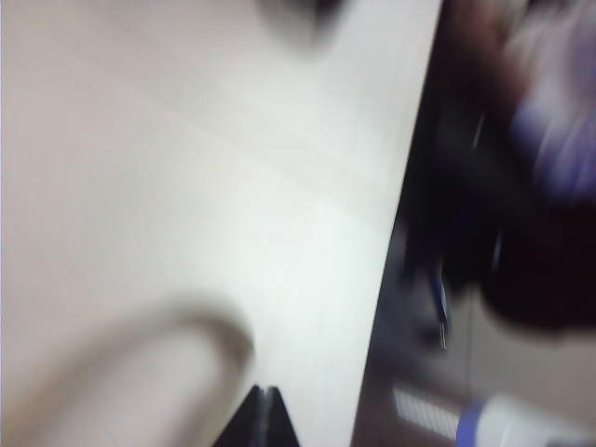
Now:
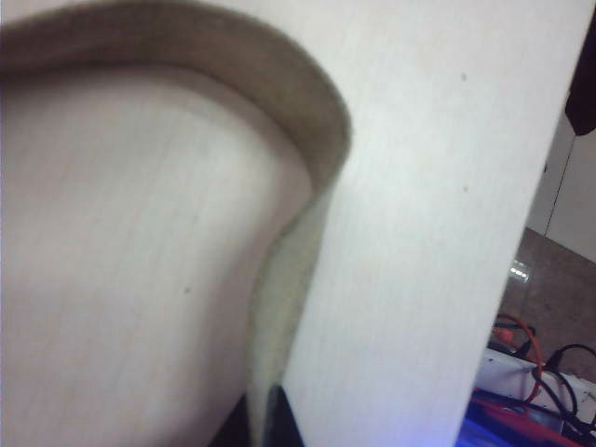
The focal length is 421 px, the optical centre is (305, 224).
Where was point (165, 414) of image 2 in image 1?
out of view
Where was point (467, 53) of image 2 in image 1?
[318, 294]
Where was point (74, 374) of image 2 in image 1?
out of view
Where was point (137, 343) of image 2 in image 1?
out of view
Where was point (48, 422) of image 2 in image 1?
out of view
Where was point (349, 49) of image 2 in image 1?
[264, 299]
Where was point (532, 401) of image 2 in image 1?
out of view
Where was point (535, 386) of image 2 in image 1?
out of view
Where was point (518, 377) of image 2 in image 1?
out of view
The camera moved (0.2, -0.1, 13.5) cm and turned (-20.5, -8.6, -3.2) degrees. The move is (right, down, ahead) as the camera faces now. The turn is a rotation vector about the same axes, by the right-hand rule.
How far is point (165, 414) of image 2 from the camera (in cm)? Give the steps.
In image 1: out of view, so can't triangulate
Estimated depth: about 9.4 cm
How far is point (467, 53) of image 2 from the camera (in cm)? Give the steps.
In image 1: (318, 294)
Lens distortion: small
Corrected for the turn = (318, 294) rotated by (20.5, 8.6, 3.2) degrees = (383, 144)
Disparity in y = 144 - 53 = 91 px
Pixels from centre = 144 - 224 = -80 px
Depth = (focal length * move down - pixels from centre * move ahead) / disparity = (421 * (-0.1) - (-80) * 13.5) / 91 = (-42.1 - (-1080)) / 91 = 1037.9 / 91 = 11.4 cm
